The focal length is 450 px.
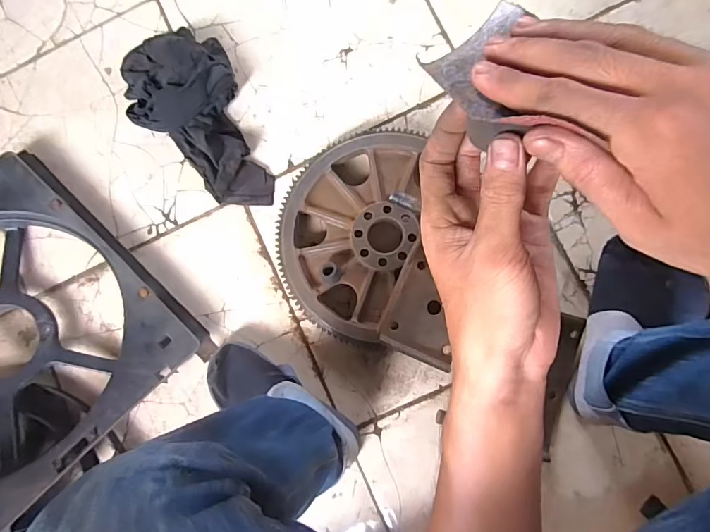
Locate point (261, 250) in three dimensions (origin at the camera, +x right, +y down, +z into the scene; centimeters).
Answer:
(-14.9, -2.5, 71.5)

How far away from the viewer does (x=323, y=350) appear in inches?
27.03

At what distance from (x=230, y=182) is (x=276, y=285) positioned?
0.18 meters

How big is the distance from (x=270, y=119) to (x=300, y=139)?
0.208 feet

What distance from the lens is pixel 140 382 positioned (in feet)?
2.14

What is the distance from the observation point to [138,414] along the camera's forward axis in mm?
712

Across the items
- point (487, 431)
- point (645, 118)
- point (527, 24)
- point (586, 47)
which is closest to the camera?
point (645, 118)

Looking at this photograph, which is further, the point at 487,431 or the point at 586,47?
the point at 487,431

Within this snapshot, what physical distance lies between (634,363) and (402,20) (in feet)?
1.95

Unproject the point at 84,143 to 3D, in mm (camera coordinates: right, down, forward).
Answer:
(-463, -210, 768)

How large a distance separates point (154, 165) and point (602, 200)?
74.1cm

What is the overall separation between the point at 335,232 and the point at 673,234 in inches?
20.56

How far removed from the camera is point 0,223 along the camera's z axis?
2.397ft

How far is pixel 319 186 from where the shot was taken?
666mm

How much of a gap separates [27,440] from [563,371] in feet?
2.67

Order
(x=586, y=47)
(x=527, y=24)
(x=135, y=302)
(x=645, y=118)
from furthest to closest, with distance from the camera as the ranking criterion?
(x=135, y=302)
(x=527, y=24)
(x=586, y=47)
(x=645, y=118)

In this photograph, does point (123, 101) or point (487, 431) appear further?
point (123, 101)

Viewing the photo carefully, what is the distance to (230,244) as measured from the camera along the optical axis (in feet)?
2.38

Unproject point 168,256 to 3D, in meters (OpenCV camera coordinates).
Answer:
(-0.307, -0.017, 0.741)

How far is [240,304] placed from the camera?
71.4cm

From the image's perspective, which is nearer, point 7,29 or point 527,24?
point 527,24

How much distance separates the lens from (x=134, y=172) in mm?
765

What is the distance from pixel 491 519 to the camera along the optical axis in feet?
0.83
